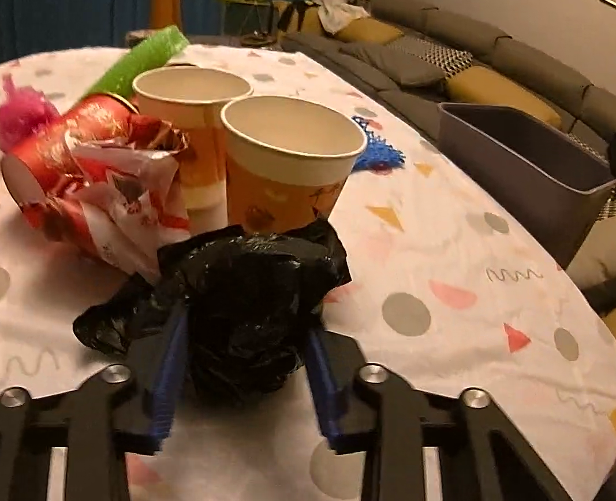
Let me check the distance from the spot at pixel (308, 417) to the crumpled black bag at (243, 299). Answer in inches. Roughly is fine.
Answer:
3 inches
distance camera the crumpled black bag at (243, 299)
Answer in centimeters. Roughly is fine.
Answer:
10 centimeters
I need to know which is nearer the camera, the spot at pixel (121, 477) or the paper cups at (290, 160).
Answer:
The spot at pixel (121, 477)
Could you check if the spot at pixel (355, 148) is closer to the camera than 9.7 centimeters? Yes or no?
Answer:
No
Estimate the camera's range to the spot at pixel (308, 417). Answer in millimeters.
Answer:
141 millimeters
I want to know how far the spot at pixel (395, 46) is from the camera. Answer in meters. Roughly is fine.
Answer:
1.99 meters
